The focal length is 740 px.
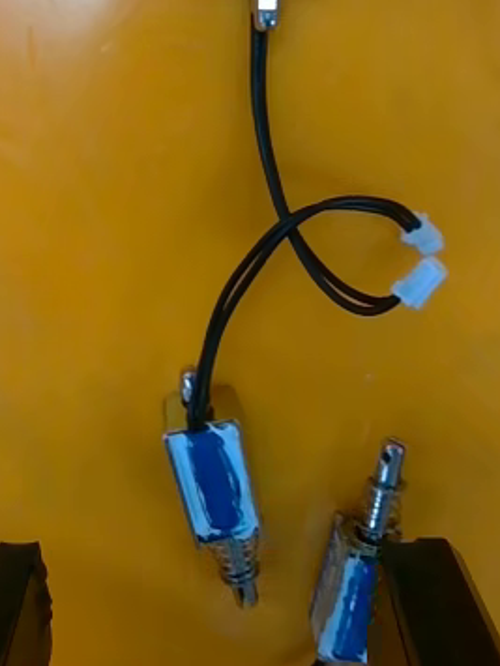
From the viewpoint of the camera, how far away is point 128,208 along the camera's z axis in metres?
0.14

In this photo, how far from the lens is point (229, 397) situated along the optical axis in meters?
0.16

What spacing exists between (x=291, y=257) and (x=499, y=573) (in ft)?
0.32

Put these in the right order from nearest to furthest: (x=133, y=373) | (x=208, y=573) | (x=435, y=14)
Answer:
1. (x=435, y=14)
2. (x=133, y=373)
3. (x=208, y=573)

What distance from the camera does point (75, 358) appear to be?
15.4 cm

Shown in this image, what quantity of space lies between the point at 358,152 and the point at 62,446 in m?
0.09

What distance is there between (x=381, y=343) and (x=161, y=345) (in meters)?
0.05

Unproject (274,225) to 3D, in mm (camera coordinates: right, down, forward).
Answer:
(5, -21, 145)

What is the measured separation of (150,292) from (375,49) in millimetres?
65

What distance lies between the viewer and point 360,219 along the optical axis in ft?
0.49

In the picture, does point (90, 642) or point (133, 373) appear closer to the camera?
point (133, 373)

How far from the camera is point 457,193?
14.9cm

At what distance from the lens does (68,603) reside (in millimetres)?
180

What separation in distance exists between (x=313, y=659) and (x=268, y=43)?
14.7 centimetres

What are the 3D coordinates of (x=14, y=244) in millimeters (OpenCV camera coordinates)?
(-47, -17, 143)

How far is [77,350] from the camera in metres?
0.15

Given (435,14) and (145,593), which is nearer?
(435,14)

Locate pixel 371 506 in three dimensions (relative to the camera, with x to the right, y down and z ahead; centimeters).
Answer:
(2.6, 3.7, 16.9)

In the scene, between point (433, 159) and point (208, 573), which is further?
point (208, 573)

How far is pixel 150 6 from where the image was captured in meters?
0.13

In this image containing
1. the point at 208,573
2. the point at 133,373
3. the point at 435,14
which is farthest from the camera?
the point at 208,573

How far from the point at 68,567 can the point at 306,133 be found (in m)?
0.11

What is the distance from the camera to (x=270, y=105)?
0.450 feet
